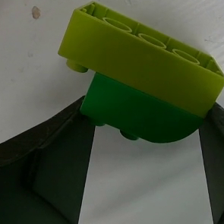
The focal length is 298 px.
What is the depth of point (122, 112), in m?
0.119
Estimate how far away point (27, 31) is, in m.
0.140
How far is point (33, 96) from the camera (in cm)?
15.0
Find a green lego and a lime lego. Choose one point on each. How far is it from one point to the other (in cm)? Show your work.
Green lego: pixel (139, 115), depth ≈ 11.9 cm
Lime lego: pixel (139, 55), depth ≈ 11.1 cm
Offset in the image plane ≈ 2.4 cm
Depth offset = 11.9 − 11.1 = 0.8 cm
Total distance = √(offset in the image plane² + depth offset²) = √(2.4² + 0.8²) = 2.5 cm
